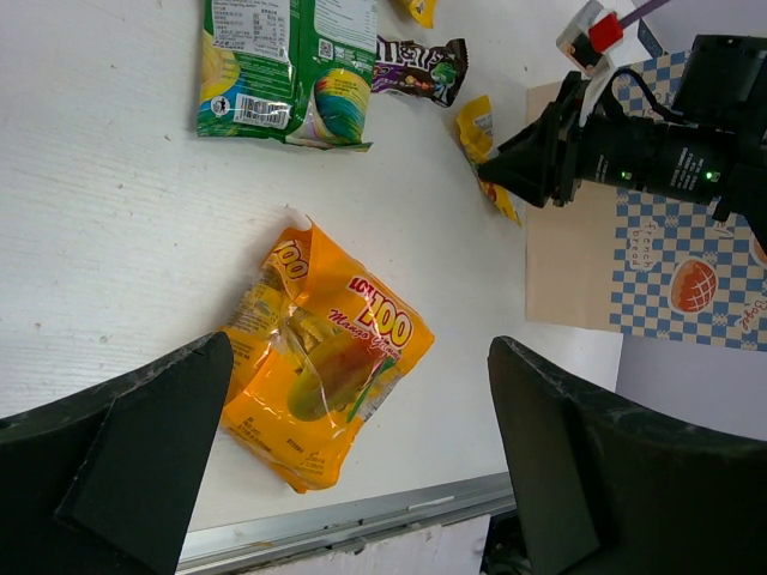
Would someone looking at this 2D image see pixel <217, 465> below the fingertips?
Yes.
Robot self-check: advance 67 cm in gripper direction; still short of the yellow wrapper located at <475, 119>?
No.
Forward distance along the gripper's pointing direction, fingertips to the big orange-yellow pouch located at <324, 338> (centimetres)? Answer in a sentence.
Ignoring sideways offset, the big orange-yellow pouch located at <324, 338> is ahead of the fingertips along the approach axis by 10.0 cm.
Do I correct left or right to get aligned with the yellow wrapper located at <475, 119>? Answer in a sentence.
To reach the yellow wrapper located at <475, 119>, the hand has to go right.
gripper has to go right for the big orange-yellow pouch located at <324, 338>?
No.
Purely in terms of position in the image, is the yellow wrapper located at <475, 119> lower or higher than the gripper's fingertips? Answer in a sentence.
In the image, the yellow wrapper located at <475, 119> appears higher than the gripper's fingertips.
